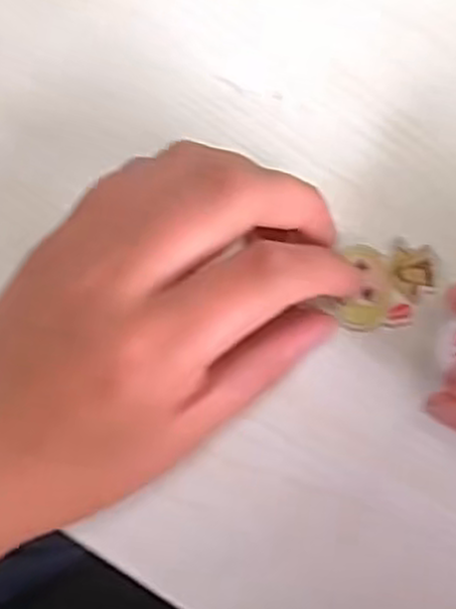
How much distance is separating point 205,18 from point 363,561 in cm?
18.5

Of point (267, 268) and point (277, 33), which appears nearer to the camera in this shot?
point (267, 268)

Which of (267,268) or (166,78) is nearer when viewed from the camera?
(267,268)

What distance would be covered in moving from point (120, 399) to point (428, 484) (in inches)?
4.27

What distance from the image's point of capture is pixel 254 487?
26.6cm

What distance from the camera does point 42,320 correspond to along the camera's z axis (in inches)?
8.59

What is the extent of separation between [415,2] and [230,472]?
0.557ft

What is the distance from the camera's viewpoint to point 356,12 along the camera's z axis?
0.851ft

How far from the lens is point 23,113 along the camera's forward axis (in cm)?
26.4

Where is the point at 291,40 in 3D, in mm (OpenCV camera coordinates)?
(21, -88, 259)

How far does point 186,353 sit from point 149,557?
0.095 m

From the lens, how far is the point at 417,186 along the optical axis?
0.259 meters

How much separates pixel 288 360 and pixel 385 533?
0.216ft

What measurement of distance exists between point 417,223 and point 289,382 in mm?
68

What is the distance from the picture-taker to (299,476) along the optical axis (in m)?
0.264

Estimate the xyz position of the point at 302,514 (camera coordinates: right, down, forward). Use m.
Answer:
(0.025, 0.069, 0.264)

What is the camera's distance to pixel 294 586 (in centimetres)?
26.4

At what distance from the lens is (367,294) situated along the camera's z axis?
25.8cm

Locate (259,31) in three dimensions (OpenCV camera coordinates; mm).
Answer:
(10, -91, 259)

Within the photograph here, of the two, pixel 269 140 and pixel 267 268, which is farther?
pixel 269 140

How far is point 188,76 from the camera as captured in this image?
0.260 metres
